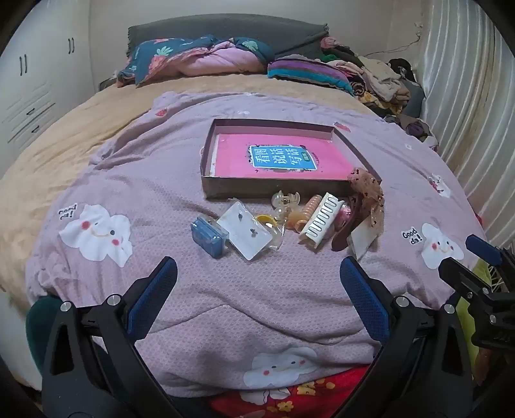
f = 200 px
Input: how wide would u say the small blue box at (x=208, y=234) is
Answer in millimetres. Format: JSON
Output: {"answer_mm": 33}
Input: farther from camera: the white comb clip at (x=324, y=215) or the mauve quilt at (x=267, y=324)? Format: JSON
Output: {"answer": "white comb clip"}
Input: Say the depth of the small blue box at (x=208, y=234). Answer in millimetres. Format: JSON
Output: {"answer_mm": 216}
